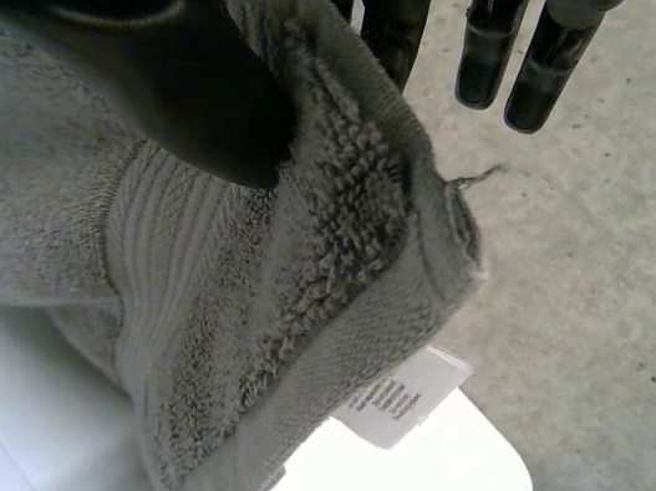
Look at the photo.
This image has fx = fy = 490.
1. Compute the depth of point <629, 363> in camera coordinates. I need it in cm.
I'd estimate 63.6 cm.
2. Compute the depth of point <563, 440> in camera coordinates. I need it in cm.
I'd estimate 68.4 cm.
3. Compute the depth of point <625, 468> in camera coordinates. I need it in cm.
I'd estimate 65.8 cm.
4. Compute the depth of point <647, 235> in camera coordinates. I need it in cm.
I'd estimate 60.6 cm.
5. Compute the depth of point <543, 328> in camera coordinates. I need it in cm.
I'd estimate 67.3 cm.
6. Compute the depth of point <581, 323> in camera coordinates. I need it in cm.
I'd estimate 65.2 cm.
